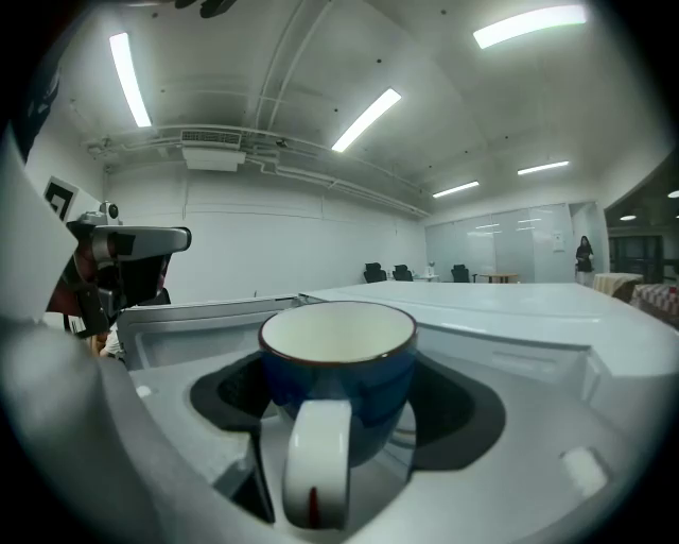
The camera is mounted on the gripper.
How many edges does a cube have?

Twelve edges

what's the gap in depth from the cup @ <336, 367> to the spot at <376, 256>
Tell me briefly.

The spot at <376, 256> is 4.2 metres farther back.

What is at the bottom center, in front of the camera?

It is a mug with its handle facing the camera.

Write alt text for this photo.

A wide-angle wrist-camera view shows a gripper near a drinking vessel in a bright white room.

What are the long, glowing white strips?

Ceiling lights

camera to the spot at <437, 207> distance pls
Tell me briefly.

Its depth is about 4.9 metres.

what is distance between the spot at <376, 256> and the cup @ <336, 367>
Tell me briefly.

Roughly 4.3 metres in a straight line.

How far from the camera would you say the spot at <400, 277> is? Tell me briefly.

Looks like 3.6 metres.

